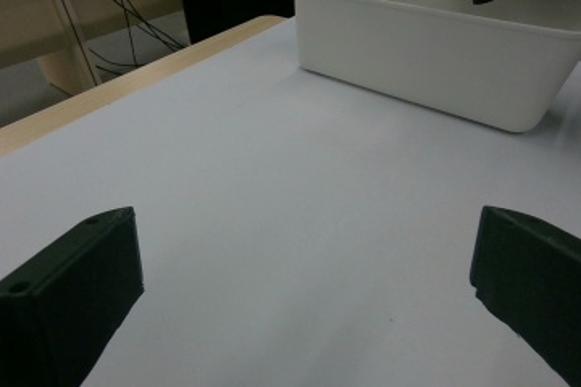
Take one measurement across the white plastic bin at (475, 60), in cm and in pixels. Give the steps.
Physical size ≈ 25.8 cm
Opposite edges: (302, 66), (575, 66)
Size in pixels = 575 - 302 = 273 px
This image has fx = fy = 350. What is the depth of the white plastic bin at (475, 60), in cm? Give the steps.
Distance from the camera = focal length * physical size / size in pixels = 350 * 25.8 / 273 = 33.1 cm
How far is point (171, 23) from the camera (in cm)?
201.5
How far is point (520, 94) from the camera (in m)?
0.295
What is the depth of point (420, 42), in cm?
32.1
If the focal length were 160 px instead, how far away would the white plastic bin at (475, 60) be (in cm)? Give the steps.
Distance from the camera = focal length * physical size / size in pixels = 160 * 25.8 / 273 = 15.1 cm
